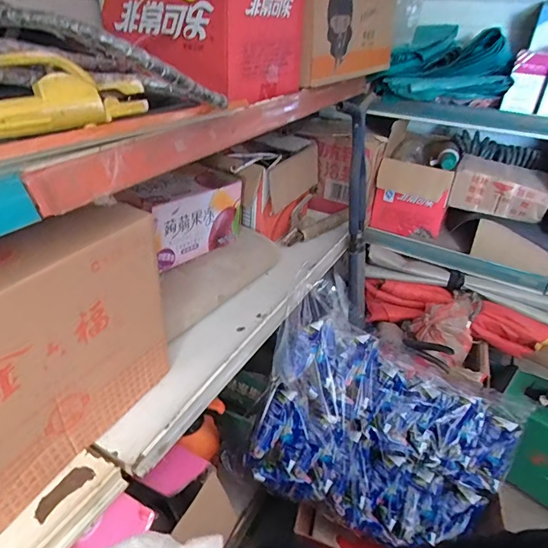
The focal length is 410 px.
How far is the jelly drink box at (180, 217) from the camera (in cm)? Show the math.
Edges: (114, 196), (240, 225)
Physical size ≈ 26.7 cm
Size in pixels = √((240 − 114)² + (225 − 196)²) = 129 px
Depth = focal length × physical size / size in pixels = 410 × 26.7 / 129 = 84.9 cm
